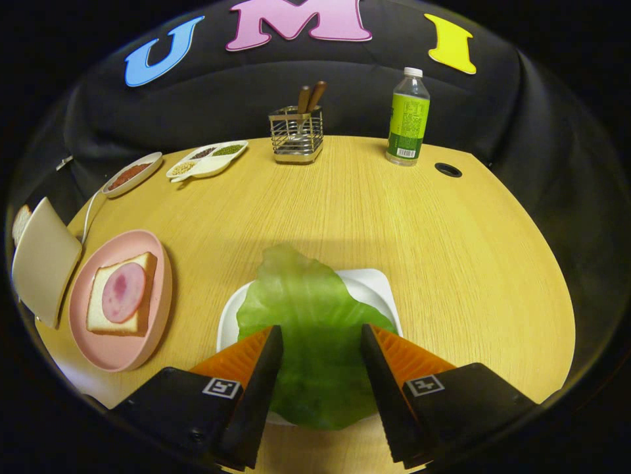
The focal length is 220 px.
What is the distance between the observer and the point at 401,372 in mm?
77

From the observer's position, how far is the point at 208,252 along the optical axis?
0.222 meters

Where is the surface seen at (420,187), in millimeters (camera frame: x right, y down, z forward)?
(166, -92, 305)

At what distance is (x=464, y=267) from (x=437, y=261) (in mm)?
34

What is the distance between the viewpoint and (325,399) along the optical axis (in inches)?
4.13

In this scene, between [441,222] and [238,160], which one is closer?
[441,222]

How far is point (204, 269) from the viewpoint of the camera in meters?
0.204

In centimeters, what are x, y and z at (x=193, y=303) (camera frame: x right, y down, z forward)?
(-11.8, 7.1, 17.5)

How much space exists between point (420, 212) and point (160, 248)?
314 millimetres

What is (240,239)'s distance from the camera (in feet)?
0.770

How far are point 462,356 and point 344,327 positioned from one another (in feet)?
0.358

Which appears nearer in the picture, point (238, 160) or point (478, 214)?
point (478, 214)

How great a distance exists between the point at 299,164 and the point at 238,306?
0.299m

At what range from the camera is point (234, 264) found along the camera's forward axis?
208 mm

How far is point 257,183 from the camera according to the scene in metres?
0.330

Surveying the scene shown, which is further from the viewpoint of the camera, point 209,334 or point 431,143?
point 431,143

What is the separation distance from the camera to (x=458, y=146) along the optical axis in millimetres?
531
